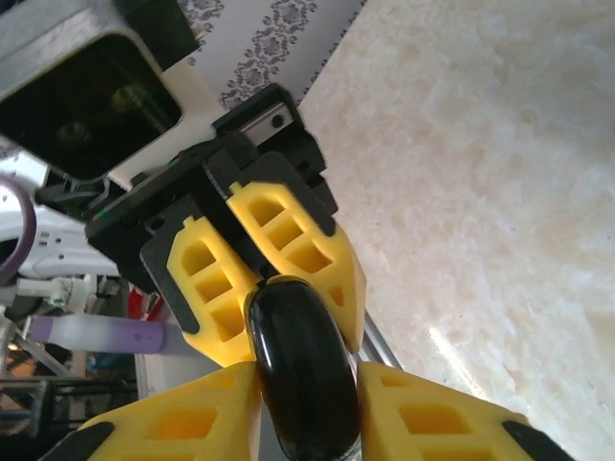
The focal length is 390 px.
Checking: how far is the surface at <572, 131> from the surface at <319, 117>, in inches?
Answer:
14.7 in.
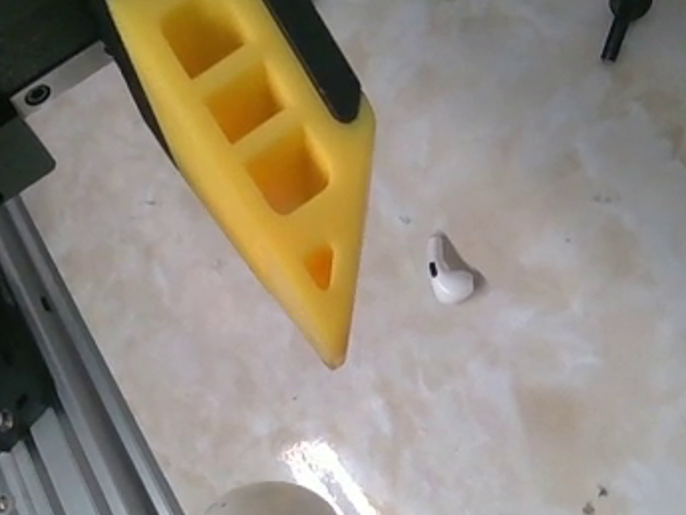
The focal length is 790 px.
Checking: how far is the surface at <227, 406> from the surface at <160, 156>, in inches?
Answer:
6.2 in.
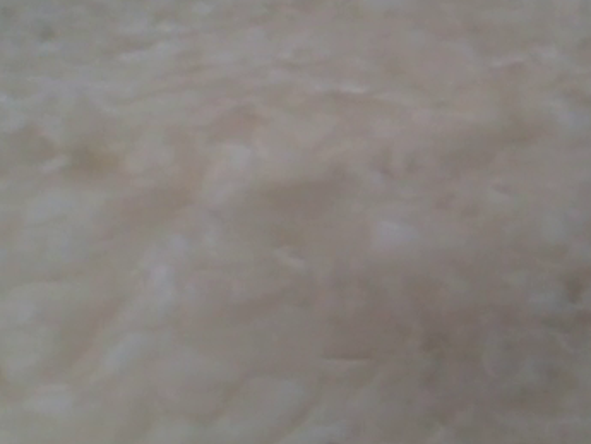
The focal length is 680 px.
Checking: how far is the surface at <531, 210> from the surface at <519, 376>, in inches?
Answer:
3.5 in.
